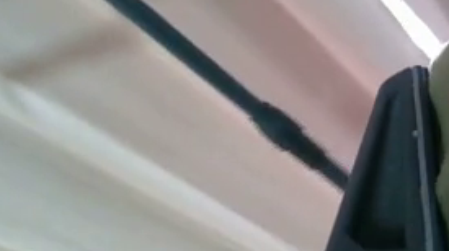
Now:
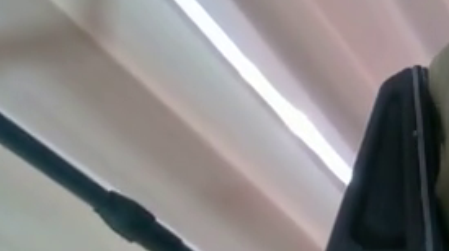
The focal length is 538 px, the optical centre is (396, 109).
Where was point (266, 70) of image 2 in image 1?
out of view
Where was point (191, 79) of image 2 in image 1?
out of view
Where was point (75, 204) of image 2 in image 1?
[222, 117]
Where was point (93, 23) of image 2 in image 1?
out of view
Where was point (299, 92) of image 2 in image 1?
[431, 10]
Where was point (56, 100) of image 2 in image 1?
[206, 17]
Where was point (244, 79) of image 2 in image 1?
out of view
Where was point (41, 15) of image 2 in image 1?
out of view
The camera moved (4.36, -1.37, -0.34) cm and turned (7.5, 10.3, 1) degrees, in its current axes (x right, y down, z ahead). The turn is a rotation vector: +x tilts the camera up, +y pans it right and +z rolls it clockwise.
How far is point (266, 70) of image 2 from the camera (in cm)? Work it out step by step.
Same point in image 1: out of view, so can't triangulate
Depth by eye ≈ 65.4 cm
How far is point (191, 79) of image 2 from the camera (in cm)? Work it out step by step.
Same point in image 1: out of view, so can't triangulate
Depth by eye ≈ 65.6 cm
